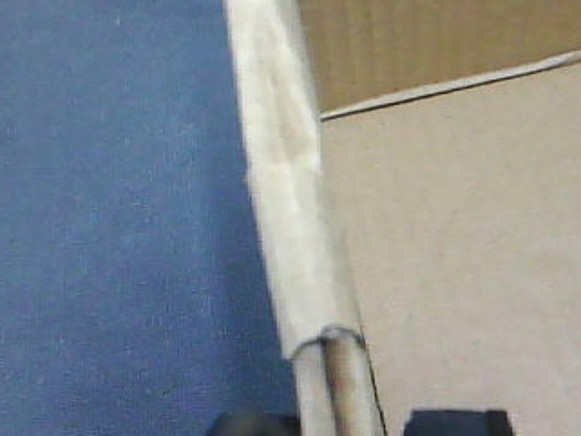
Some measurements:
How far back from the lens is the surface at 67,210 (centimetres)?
Close to 54.3 centimetres.
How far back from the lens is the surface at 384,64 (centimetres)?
Close to 32.1 centimetres.
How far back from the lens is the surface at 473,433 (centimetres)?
Close to 9.9 centimetres.
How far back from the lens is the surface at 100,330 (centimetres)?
Close to 49.3 centimetres.
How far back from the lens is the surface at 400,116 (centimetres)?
Close to 33.9 centimetres.
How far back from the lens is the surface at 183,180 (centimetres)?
Close to 49.0 centimetres.
